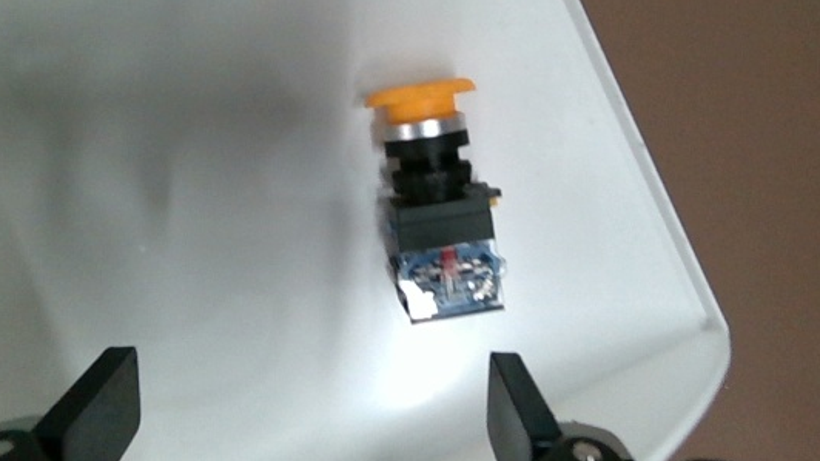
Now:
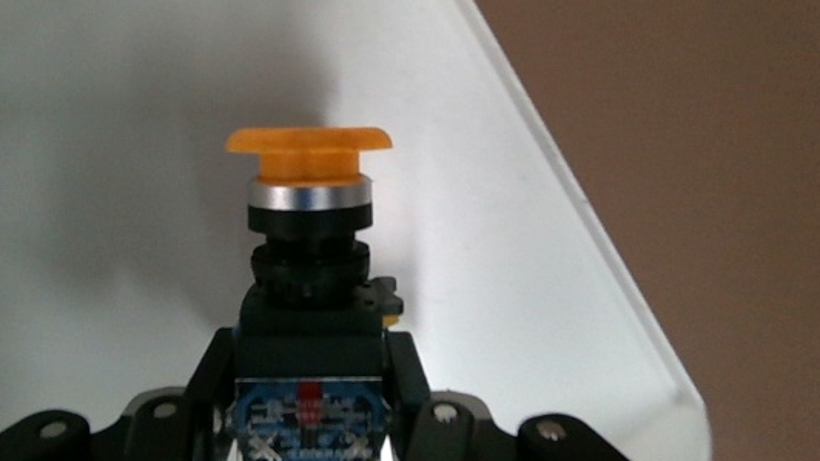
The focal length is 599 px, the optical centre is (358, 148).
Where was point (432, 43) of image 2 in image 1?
[527, 3]
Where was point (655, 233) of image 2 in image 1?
[708, 221]
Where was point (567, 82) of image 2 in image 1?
[638, 71]
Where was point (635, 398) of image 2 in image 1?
[669, 318]
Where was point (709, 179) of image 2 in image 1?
[767, 176]
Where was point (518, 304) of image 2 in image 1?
[577, 226]
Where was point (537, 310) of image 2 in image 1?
[592, 234]
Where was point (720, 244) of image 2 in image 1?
[771, 239]
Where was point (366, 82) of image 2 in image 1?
[470, 29]
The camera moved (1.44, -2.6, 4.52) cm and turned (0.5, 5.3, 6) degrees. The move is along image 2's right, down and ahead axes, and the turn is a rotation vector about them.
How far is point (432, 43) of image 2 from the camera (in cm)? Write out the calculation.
In image 1: (527, 3)
Lens distortion: small
Without the rotation = (527, 3) rotated by (-0.5, -5.3, -6) degrees = (453, -2)
Shift in y = -2 - 43 = -45 px
Pixels from centre = -2 - 148 = -150 px
Depth = (focal length · move down - pixels from centre · move ahead) / shift = (599 · (-2.6) - (-150) · 4.52) / (-45) = (-1557.4 - (-678)) / (-45) = -879.4 / (-45) = 19.5 cm
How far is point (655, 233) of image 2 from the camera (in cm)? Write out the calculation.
In image 1: (708, 221)
Lens distortion: small
Without the rotation = (708, 221) rotated by (-0.5, -5.3, -6) degrees = (643, 190)
Shift in y = 190 - 233 = -43 px
Pixels from centre = 190 - 148 = 42 px
Depth = (focal length · move down - pixels from centre · move ahead) / shift = (599 · (-2.6) - 42 · 4.52) / (-43) = (-1557.4 - 189.84) / (-43) = -1747.24 / (-43) = 40.6 cm
